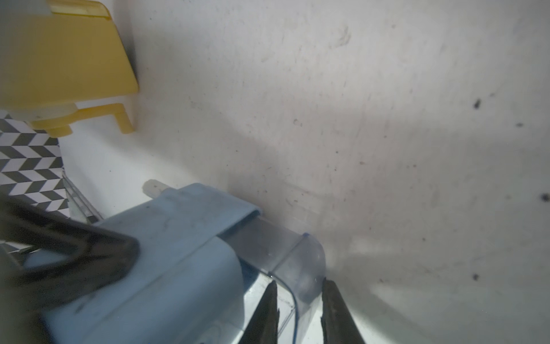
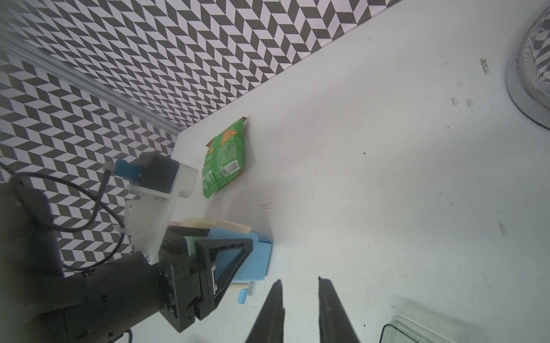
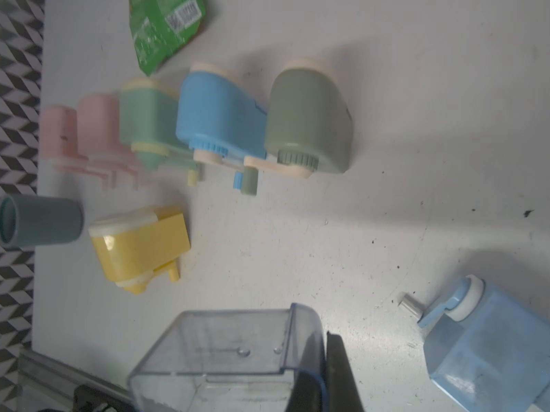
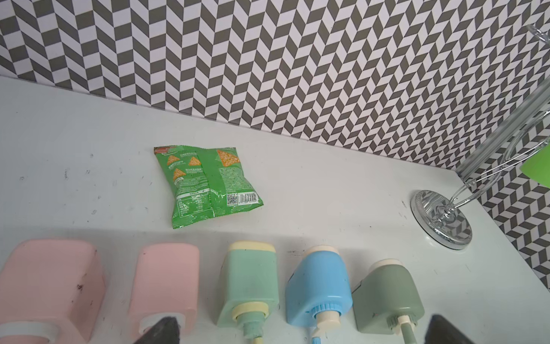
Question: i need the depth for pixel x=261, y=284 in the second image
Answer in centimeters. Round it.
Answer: 27 centimetres

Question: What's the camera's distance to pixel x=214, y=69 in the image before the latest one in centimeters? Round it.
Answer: 22 centimetres

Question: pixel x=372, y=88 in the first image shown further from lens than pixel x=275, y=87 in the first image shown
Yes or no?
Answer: No

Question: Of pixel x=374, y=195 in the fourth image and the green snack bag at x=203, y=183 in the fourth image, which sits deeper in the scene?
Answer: Pixel x=374, y=195 in the fourth image

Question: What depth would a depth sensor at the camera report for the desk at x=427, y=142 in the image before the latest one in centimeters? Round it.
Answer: 20 centimetres

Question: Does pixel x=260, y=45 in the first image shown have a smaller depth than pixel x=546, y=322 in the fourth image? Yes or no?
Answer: Yes

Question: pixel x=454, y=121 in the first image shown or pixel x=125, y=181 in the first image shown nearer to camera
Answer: Pixel x=454, y=121 in the first image shown

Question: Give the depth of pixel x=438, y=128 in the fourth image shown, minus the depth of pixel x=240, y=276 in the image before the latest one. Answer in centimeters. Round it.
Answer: 39 centimetres

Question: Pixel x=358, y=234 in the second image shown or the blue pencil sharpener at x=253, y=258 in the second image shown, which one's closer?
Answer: Pixel x=358, y=234 in the second image shown

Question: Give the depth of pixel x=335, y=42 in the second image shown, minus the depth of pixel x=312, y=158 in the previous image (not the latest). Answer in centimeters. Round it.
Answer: 17 centimetres

